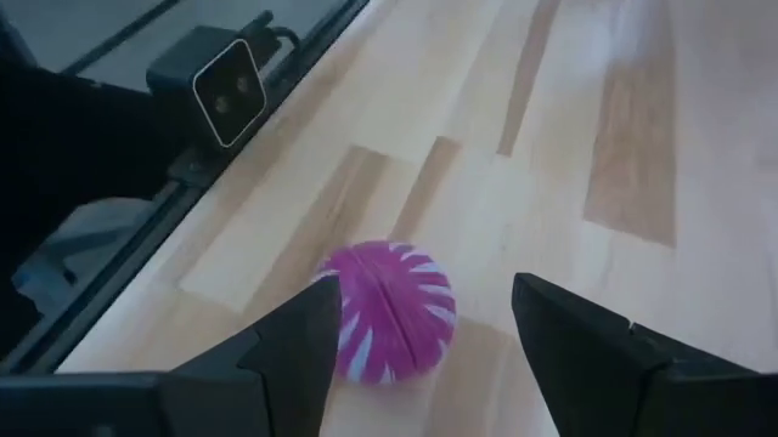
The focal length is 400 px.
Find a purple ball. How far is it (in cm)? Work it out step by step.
Location: (398, 319)
Endpoints: (374, 242), (404, 377)
Span in pixels = √((404 − 374)² + (377 − 242)²) = 138 px
Actual span ≈ 4.8 cm
Distance = focal length × actual span / span in pixels = 400 × 4.8 / 138 = 13.9 cm
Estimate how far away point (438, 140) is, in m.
0.23
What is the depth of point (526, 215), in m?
0.20
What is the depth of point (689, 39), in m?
0.30
